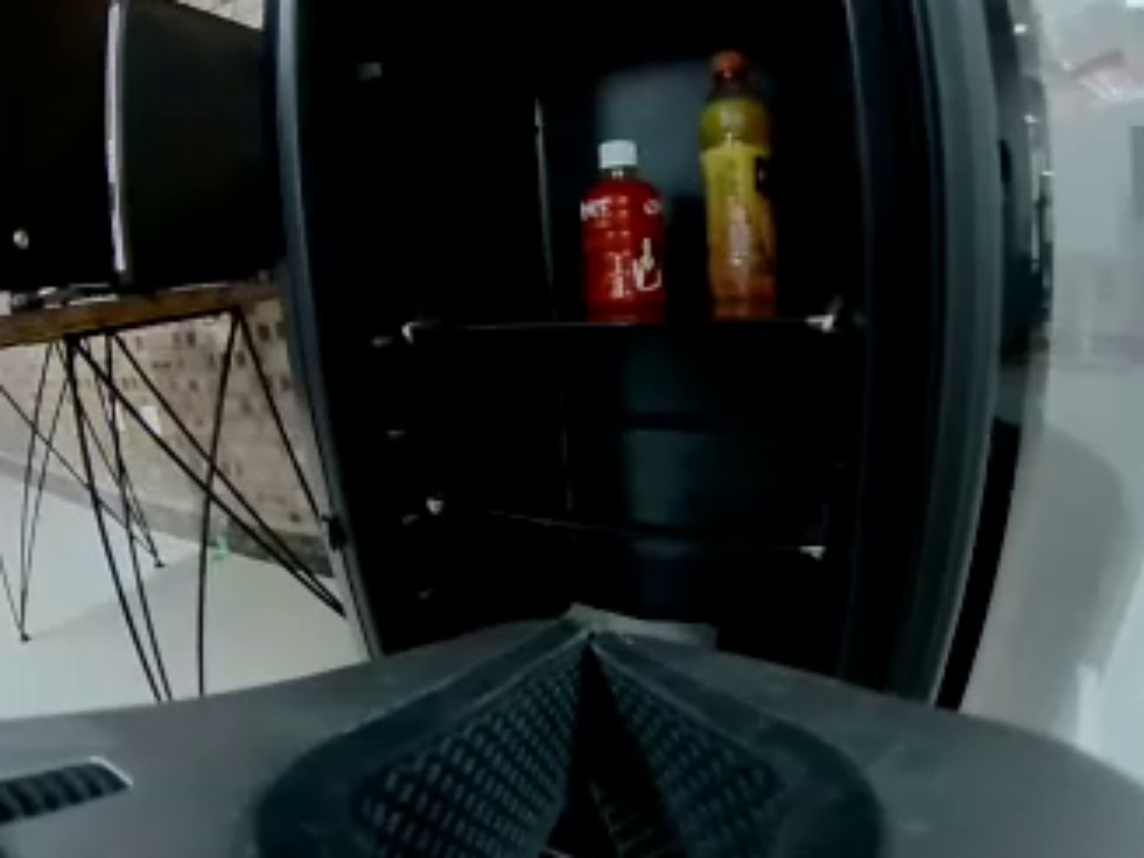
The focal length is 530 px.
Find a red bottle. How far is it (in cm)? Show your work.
Location: (620, 236)
Edge pixels: (622, 141), (622, 323)
Span in the image = 323 - 141 = 182 px
Real span ≈ 15.2 cm
Depth = focal length × real span / span in the image = 530 × 15.2 / 182 = 44.3 cm
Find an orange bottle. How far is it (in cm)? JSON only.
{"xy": [732, 194], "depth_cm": 41.1}
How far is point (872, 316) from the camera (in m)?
0.198
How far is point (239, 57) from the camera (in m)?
0.827
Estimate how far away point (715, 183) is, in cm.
41.7
